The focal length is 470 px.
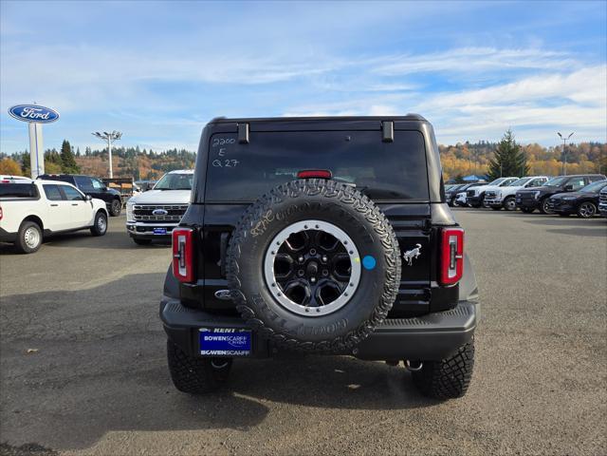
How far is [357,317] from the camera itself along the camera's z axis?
2607mm

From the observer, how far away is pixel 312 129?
321cm

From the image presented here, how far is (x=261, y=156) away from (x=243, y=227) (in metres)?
0.74

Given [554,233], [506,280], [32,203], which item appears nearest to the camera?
[506,280]

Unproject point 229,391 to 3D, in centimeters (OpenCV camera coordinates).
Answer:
(-57, 126, 362)

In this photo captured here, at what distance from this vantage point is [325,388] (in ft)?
12.0

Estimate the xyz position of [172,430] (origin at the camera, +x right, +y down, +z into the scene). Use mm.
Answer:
(-860, 1325, 3072)

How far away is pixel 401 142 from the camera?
10.4 ft

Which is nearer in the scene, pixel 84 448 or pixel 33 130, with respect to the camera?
pixel 84 448

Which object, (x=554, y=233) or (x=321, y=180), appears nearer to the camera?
(x=321, y=180)

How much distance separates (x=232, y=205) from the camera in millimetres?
3092

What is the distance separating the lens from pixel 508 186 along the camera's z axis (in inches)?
1062

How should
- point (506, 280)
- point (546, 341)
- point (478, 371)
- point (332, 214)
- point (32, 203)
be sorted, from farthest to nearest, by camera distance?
1. point (32, 203)
2. point (506, 280)
3. point (546, 341)
4. point (478, 371)
5. point (332, 214)

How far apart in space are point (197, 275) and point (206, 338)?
1.35 feet

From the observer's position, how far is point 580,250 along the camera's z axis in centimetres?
1046

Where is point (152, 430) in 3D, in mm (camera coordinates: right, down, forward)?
(-992, 1328, 3080)

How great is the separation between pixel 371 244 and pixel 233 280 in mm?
800

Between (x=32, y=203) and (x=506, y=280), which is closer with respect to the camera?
(x=506, y=280)

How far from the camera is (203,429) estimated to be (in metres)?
3.08

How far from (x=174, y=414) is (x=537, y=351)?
3287 mm

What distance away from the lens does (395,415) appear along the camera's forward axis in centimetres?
324

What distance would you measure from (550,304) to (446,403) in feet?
10.9

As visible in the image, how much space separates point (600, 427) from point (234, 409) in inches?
96.3
